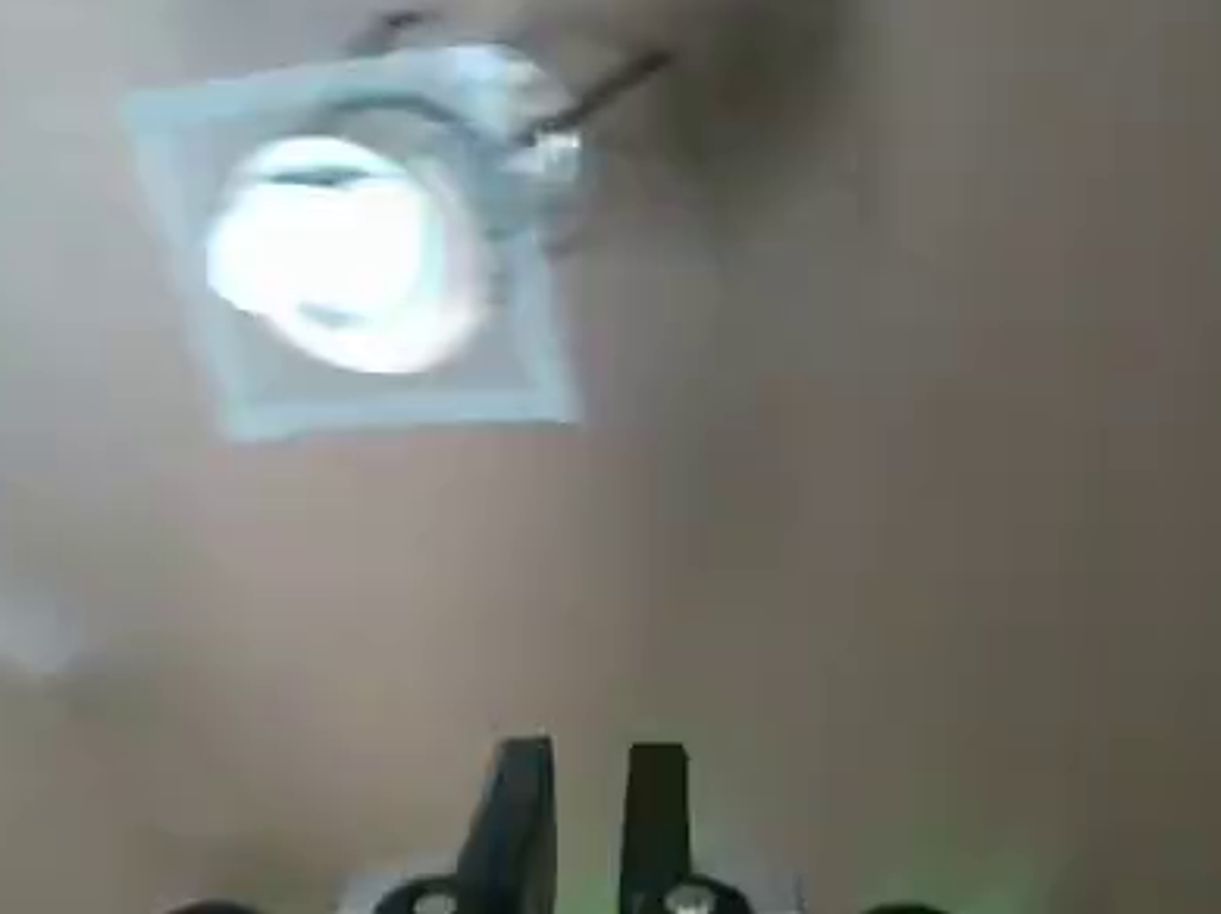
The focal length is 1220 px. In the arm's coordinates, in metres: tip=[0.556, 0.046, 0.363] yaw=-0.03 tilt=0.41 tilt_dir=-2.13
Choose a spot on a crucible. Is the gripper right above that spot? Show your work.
Crucible: pixel (342, 248)
Going straight down, the gripper lands at: (836, 112)
Error right in the picture ≈ -0.142 m
Error up in the picture ≈ -0.015 m
Picture right, in the arm's axes = (cos(yaw), sin(yaw)) = (cos(-0.03), sin(-0.03)) = (1.000, -0.030)
Picture up, in the arm's axes = (-sin(yaw), cos(yaw)) = (0.030, 1.000)
Move = error right × picture right + error up × picture up = -0.142 × (1.000, -0.030) + (-0.015) × (0.030, 1.000) = (-0.142, -0.011) m
New position = tip + move = (0.556, 0.046) + (-0.142, -0.011) = (0.414, 0.035) m
Length of the move = √((-0.142)² + (-0.011)²) = 0.142 m
Lined up (within 0.02 m)? 0.142 ≥ 0.02, so no
